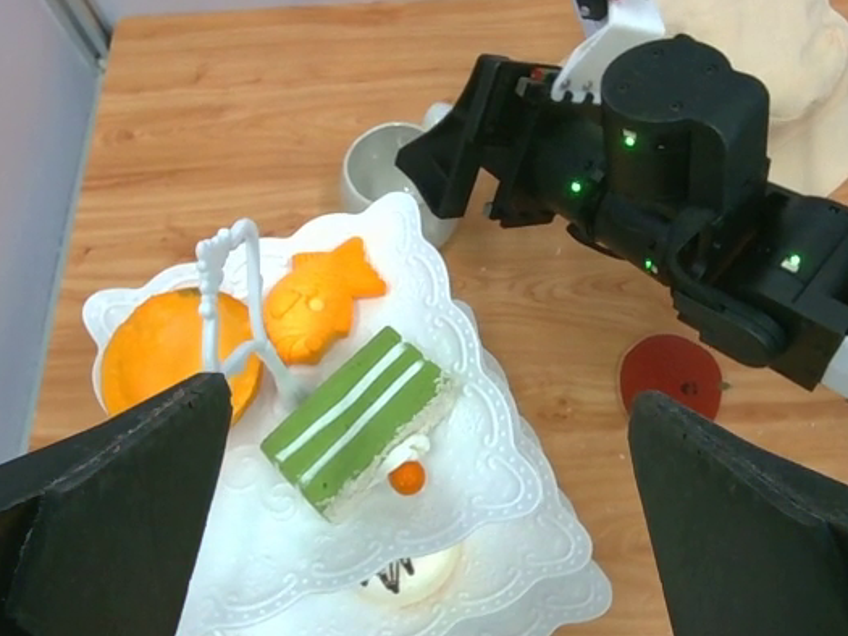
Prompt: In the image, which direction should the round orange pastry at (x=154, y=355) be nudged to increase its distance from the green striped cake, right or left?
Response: left

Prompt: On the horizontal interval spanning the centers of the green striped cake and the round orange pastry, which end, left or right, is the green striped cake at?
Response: right

